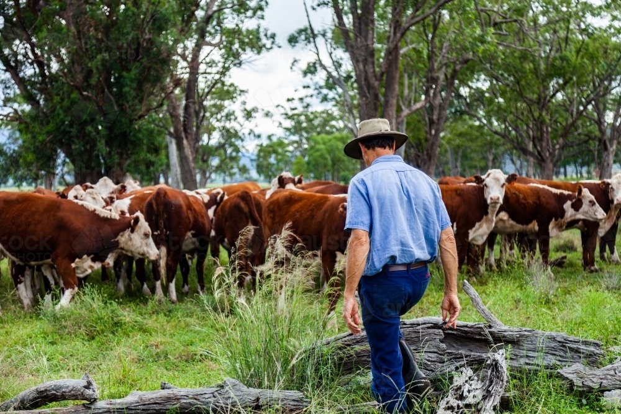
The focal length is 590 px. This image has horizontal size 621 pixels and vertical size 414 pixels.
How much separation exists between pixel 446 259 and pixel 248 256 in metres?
5.99

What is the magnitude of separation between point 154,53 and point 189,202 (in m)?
10.6

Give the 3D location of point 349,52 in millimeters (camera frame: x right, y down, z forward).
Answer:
(1177, -4688, 17969)

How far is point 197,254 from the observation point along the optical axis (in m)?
11.1

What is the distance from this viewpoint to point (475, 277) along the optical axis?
10633 millimetres

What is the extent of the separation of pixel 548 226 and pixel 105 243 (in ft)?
27.0

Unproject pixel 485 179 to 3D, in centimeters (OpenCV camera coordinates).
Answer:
(328, -52, 1111)

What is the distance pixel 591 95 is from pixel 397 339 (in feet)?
86.9

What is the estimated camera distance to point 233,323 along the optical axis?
16.6ft

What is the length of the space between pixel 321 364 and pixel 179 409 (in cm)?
120

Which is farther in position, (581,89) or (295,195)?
(581,89)

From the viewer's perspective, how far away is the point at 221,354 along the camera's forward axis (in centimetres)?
569

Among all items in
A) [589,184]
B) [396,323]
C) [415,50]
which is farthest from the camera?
[415,50]

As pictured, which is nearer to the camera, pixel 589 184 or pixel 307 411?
pixel 307 411

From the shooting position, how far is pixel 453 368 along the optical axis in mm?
4957

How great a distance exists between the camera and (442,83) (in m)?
25.8

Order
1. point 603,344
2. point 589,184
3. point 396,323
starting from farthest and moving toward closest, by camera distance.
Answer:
point 589,184, point 603,344, point 396,323

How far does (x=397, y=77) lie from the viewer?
56.3ft

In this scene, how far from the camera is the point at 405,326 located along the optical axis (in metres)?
5.23

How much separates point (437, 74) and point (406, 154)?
17.2 m

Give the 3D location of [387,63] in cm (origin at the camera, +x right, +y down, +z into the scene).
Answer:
(218, -406, 1670)

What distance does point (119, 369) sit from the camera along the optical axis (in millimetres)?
6102
